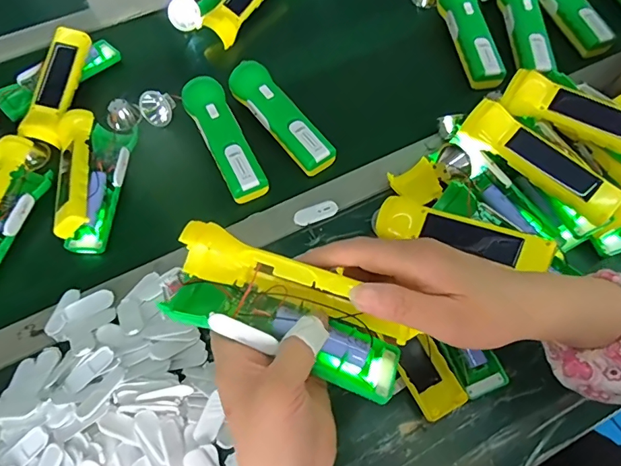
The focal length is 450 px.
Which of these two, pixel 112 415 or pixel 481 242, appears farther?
pixel 481 242

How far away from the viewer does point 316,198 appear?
1.669ft

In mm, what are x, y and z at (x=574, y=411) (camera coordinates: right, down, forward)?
(233, 157, 396)

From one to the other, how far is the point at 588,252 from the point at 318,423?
36.8 centimetres

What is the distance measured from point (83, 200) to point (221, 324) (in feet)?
0.938

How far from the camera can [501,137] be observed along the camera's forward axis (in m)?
0.454

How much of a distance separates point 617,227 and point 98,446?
0.528 meters

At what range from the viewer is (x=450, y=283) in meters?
0.264

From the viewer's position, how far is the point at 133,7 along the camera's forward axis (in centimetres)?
70.1

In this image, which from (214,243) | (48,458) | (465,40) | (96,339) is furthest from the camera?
(465,40)

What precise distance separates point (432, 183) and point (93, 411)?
1.282 ft

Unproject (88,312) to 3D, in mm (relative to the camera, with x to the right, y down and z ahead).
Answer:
(-221, 79, 447)

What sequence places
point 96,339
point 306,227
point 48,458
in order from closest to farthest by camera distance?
point 48,458 → point 96,339 → point 306,227

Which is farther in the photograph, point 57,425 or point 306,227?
point 306,227

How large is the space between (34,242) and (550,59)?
653mm

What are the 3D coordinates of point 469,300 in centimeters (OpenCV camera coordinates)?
(9.2, 3.9, 25.9)

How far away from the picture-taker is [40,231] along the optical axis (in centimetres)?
49.6

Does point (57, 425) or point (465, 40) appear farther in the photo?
point (465, 40)

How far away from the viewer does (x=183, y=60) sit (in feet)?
2.238

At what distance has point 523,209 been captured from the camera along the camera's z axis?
1.496ft

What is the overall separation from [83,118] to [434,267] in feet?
1.590

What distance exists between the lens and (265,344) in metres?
0.286

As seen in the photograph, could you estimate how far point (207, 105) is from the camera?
534 millimetres
